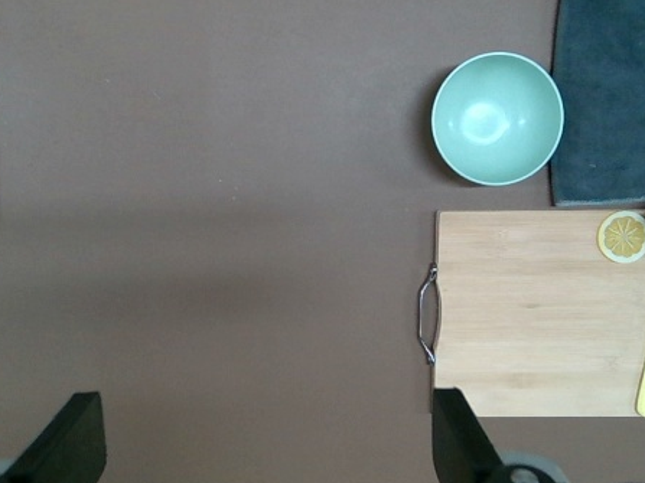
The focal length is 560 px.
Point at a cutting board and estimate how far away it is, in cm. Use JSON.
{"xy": [544, 319], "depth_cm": 61.9}
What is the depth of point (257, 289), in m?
0.625
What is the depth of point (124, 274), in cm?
62.3
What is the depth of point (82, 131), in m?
0.608
